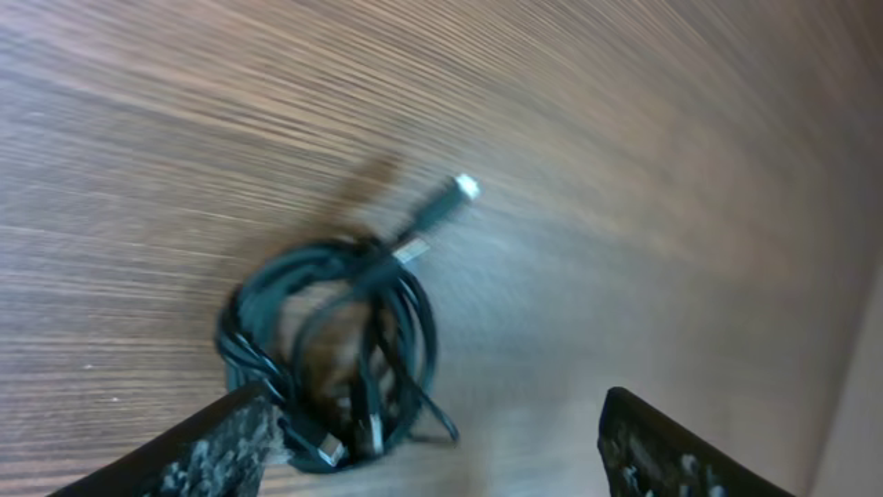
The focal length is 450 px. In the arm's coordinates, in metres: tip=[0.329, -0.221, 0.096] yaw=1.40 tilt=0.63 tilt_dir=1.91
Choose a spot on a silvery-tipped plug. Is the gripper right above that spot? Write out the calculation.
Silvery-tipped plug: at (467, 185)
Where the gripper would land: (299, 295)
Gap right in the picture ≈ 0.066 m
Gap up in the picture ≈ 0.045 m
Picture right, in the arm's axes = (cos(yaw), sin(yaw)) = (cos(1.40), sin(1.40)) = (0.170, 0.985)
Picture up, in the arm's axes = (-sin(yaw), cos(yaw)) = (-0.985, 0.170)
Move = gap right · picture right + gap up · picture up = 0.066 · (0.170, 0.985) + 0.045 · (-0.985, 0.170) = (-0.033, 0.073) m
New position = tip + move = (0.329, -0.221) + (-0.033, 0.073) = (0.296, -0.148) m
Distance to move = √((-0.033)² + 0.073²) = 0.080 m
Lined up (within 0.02 m)? 0.080 ≥ 0.02, so no
